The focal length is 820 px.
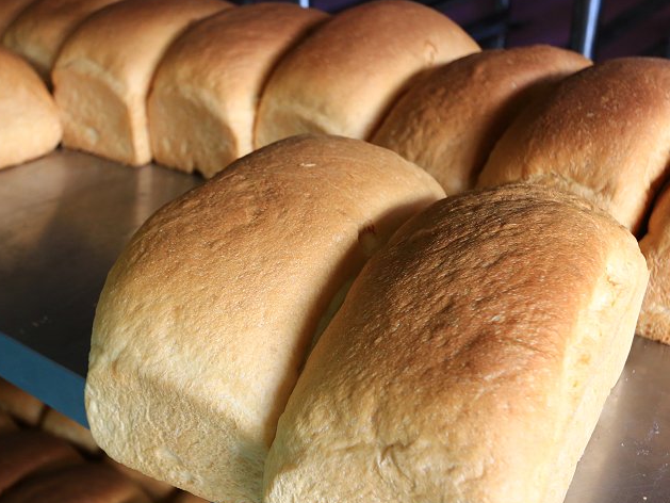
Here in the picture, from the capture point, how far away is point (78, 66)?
125 cm

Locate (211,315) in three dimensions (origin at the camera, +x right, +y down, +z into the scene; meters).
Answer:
(-0.10, 0.05, 0.65)

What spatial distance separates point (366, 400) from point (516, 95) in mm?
550

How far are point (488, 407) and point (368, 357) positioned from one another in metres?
0.09

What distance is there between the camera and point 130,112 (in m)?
1.22

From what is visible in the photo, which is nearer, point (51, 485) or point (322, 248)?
point (322, 248)

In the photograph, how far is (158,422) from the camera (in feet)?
2.26

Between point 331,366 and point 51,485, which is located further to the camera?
point 51,485

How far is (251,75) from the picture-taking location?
1139 mm

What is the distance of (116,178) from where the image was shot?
122 cm

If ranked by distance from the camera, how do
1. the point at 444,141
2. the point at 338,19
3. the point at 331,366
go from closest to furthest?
the point at 331,366 < the point at 444,141 < the point at 338,19

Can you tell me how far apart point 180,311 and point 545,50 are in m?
0.63

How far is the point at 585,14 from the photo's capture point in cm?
137

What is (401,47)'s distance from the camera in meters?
1.11

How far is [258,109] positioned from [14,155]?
417mm

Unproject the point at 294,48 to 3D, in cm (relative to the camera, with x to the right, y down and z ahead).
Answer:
(-6, -28, 116)

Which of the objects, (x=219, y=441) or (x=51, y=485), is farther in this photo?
(x=51, y=485)

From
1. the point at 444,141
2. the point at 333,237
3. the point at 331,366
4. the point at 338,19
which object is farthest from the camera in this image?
the point at 338,19

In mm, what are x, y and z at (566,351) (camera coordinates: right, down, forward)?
(154, 68, 563)

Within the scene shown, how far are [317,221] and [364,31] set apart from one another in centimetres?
49

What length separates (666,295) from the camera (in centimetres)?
85

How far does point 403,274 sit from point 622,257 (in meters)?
0.18

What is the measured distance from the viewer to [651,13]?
2110 millimetres
